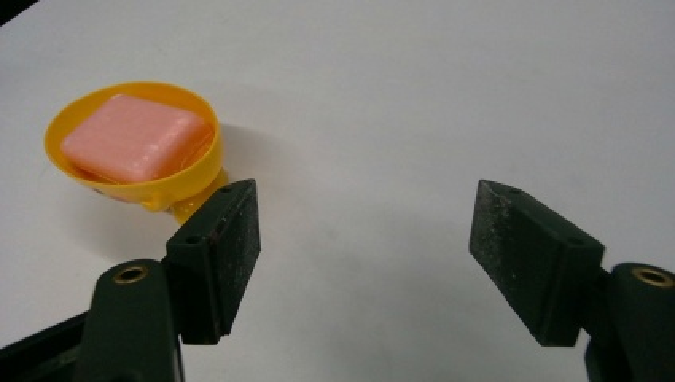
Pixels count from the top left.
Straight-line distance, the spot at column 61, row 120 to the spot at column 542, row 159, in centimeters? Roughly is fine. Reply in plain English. The estimated distance from the spot at column 542, row 159 to the spot at column 61, row 120 is 29 centimeters.
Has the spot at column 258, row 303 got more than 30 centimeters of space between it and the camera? No.
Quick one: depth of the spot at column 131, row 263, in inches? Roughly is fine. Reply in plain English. In this image, the depth of the spot at column 131, row 263 is roughly 3 inches.
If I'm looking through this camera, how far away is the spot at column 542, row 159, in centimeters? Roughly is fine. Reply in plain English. The camera is separated from the spot at column 542, row 159 by 20 centimeters.
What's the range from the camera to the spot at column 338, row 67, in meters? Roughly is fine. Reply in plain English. The camera is separated from the spot at column 338, row 67 by 0.28 meters.
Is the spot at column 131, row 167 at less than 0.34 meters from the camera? Yes.
